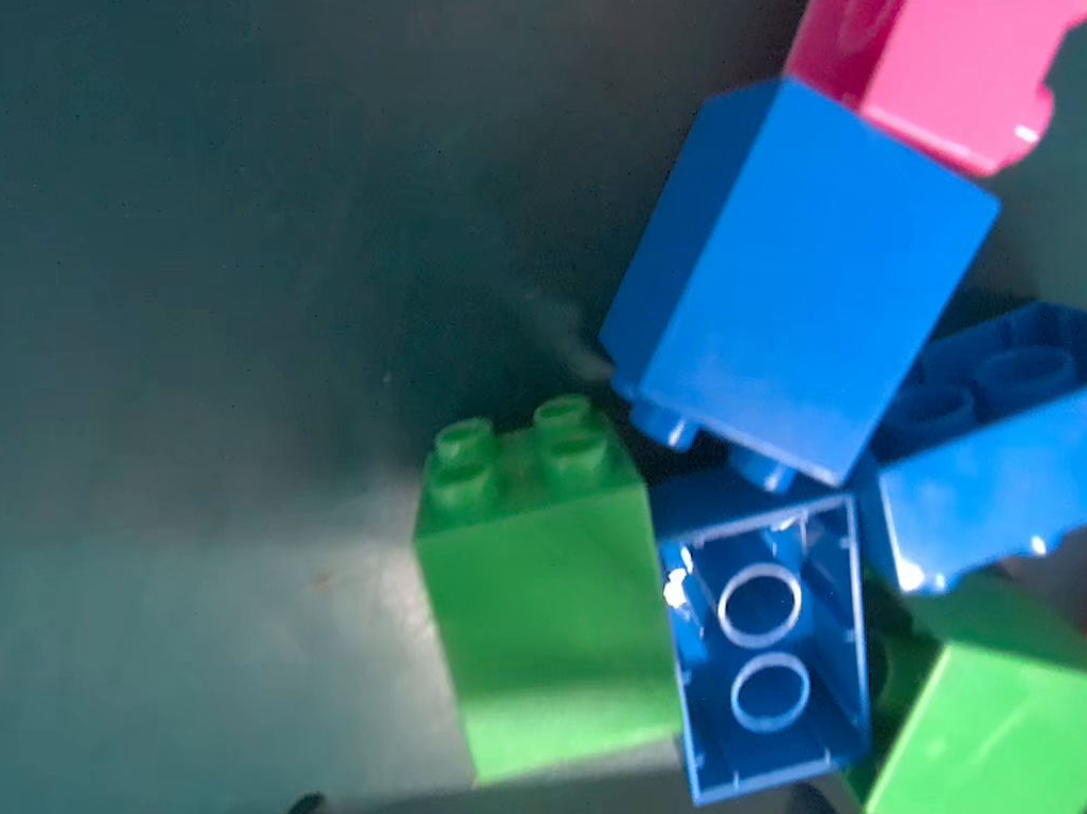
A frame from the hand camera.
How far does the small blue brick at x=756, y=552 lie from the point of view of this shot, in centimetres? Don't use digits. eleven centimetres
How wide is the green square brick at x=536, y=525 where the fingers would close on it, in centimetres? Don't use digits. three centimetres
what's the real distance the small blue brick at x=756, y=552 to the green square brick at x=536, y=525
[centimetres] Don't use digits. four centimetres
